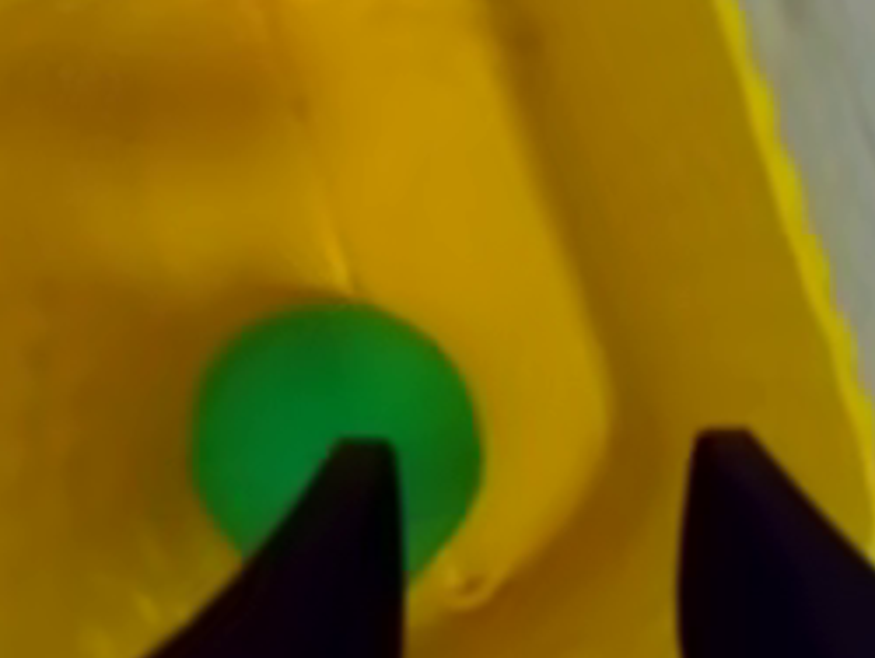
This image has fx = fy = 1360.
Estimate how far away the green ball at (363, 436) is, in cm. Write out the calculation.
Physical size ≈ 6.2 cm
Opposite edges: (199, 412), (482, 454)
Size in pixels = √((482 − 199)² + (454 − 412)²) = 286 px
Depth = focal length × physical size / size in pixels = 1360 × 6.2 / 286 = 29.5 cm
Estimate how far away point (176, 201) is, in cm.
32.7
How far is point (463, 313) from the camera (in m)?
0.330
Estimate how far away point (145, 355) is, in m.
0.317
